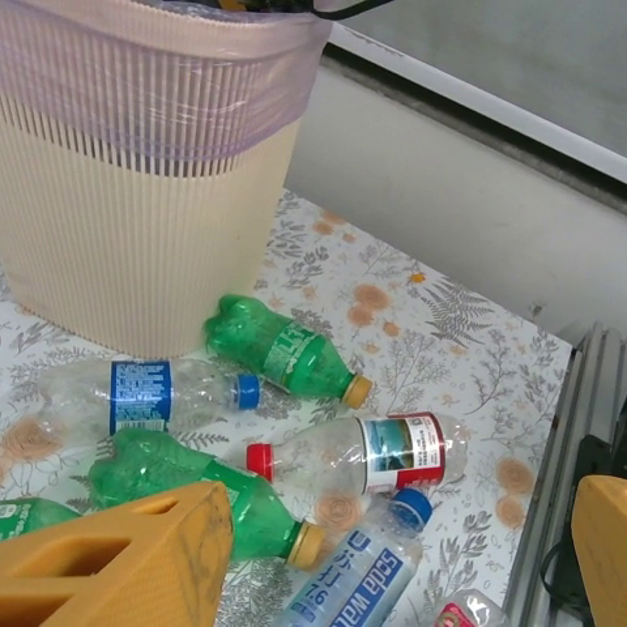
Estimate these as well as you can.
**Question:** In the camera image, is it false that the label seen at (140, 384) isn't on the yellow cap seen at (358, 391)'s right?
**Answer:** no

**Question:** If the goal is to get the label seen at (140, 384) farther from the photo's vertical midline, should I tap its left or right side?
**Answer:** right

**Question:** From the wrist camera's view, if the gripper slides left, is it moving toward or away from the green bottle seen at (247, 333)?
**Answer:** toward

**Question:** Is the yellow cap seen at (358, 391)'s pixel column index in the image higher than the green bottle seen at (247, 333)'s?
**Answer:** yes

